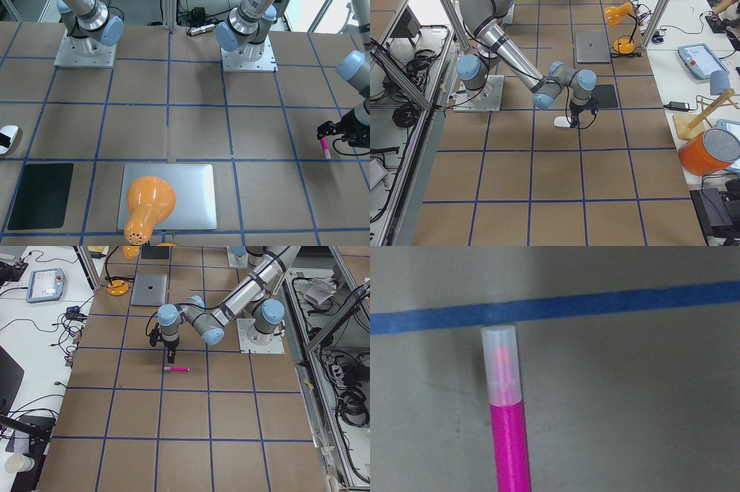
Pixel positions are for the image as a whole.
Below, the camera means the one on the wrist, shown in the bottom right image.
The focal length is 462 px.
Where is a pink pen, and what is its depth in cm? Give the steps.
Position in the image: (512, 491)
Endpoints: (494, 454), (526, 451)
Size in pixels = √((526 - 494)² + (454 - 451)²) = 32 px
Physical size ≈ 1.6 cm
Depth = focal length × physical size / size in pixels = 462 × 1.6 / 32 = 23.1 cm
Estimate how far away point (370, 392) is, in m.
0.22
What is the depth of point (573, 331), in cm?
21.9
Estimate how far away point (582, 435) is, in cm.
22.9
